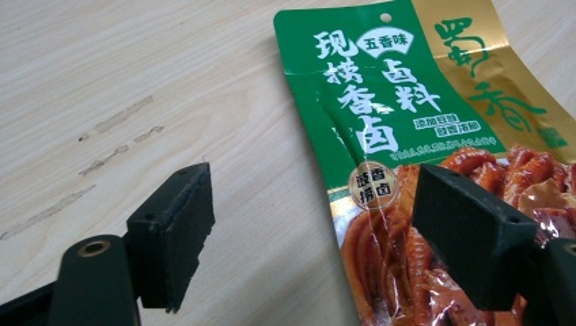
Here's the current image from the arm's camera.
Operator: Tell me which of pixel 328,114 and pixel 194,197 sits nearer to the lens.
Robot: Pixel 194,197.
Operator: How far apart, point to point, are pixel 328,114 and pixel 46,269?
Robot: 16.4 cm.
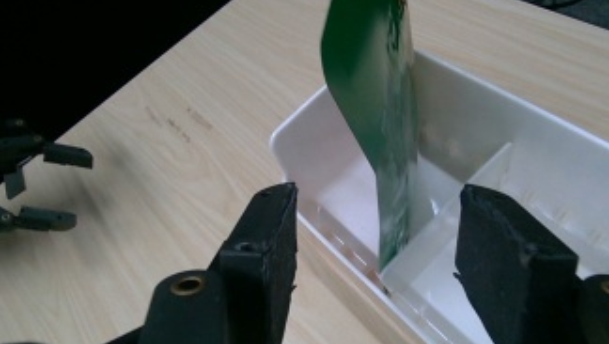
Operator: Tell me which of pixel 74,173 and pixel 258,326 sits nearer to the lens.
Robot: Pixel 258,326.
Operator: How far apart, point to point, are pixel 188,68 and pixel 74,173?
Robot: 18.0 cm.
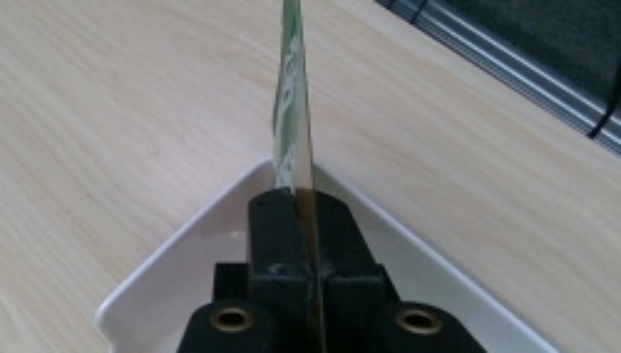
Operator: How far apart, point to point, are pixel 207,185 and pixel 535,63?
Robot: 112.0 cm.
